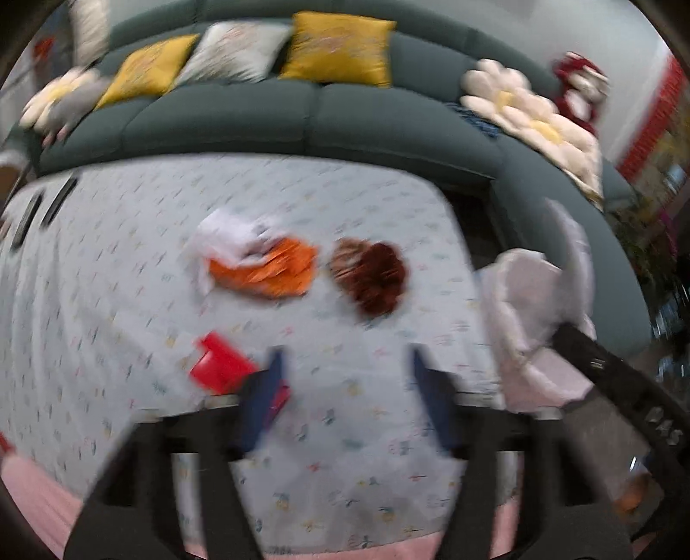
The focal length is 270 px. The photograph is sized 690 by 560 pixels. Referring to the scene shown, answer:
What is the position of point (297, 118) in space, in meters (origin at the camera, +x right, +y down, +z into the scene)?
(-0.149, -0.492, 0.696)

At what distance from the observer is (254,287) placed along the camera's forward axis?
266 millimetres

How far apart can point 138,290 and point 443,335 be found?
1.218 feet

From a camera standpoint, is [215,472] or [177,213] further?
[177,213]

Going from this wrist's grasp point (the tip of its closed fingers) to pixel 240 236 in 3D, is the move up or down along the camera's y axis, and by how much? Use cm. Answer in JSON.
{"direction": "up", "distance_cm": 8.2}

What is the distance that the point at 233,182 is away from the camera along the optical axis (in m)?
0.38

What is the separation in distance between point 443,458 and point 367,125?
832mm

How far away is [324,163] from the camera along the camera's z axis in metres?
0.44

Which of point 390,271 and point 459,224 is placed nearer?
point 390,271

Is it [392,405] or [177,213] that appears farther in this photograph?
[177,213]

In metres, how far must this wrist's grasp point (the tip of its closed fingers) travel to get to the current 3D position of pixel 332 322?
0.15

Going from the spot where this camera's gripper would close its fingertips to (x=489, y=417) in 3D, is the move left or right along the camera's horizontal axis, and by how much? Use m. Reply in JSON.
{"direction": "right", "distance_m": 0.043}

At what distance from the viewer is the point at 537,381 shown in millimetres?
239

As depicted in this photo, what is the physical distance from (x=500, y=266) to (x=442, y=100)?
1.12m

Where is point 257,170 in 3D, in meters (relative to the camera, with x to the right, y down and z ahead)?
(-0.148, -0.182, 0.400)

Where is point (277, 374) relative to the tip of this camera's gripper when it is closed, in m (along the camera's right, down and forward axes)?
(-0.028, 0.004, -0.029)

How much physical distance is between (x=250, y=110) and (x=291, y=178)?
498 mm

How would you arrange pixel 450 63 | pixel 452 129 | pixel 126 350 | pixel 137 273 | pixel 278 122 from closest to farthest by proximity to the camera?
1. pixel 126 350
2. pixel 137 273
3. pixel 278 122
4. pixel 452 129
5. pixel 450 63

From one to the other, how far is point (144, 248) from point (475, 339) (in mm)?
448

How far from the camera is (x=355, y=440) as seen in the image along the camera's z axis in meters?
0.21

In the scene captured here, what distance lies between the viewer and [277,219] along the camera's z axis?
13.63 inches

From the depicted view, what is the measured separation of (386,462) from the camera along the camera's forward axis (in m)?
0.20

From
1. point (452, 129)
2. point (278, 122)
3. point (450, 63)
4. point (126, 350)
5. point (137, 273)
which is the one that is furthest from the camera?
point (450, 63)

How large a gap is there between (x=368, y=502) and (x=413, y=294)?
24.0cm

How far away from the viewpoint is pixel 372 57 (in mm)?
803

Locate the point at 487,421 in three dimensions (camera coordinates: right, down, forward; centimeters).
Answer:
(4.2, 4.2, 6.2)

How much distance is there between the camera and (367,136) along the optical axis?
728 mm
